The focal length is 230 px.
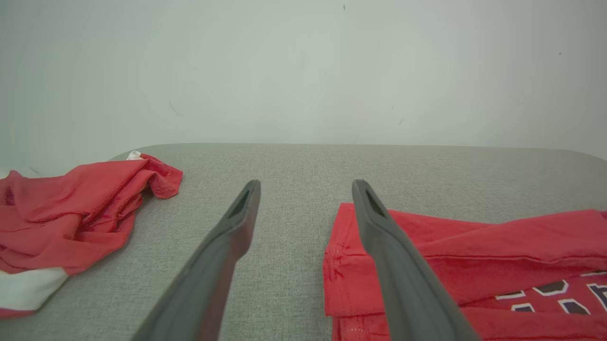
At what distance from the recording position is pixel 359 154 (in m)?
0.382

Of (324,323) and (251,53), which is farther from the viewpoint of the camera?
(251,53)

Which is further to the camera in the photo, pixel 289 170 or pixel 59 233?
pixel 289 170

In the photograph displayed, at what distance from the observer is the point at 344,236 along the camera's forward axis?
195 millimetres

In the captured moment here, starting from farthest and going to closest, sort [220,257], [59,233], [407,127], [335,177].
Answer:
[407,127], [335,177], [59,233], [220,257]

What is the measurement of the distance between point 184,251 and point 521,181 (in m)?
0.445

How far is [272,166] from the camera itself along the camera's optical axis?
0.335 meters

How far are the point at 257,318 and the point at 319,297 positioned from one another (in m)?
0.048

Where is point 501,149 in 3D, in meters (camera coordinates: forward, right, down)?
(0.443, 0.398, -0.028)

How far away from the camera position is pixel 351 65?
20.22 inches

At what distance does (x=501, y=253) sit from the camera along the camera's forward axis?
6.91 inches

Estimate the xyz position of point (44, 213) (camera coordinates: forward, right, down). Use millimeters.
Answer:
(202, -236, 46)

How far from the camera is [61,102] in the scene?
1.704ft

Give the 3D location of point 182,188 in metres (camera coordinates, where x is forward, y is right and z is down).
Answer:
(0.288, -0.147, 0.031)

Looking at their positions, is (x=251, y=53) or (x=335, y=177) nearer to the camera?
(x=335, y=177)

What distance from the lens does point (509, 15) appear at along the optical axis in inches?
18.65

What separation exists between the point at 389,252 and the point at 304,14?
0.515 metres

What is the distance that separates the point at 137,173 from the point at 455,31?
2.104 feet

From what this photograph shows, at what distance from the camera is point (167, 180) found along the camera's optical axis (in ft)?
0.934

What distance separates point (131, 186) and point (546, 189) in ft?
1.722

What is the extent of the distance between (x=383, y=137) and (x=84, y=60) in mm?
712

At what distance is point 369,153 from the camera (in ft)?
1.271

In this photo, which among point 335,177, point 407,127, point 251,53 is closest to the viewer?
point 335,177
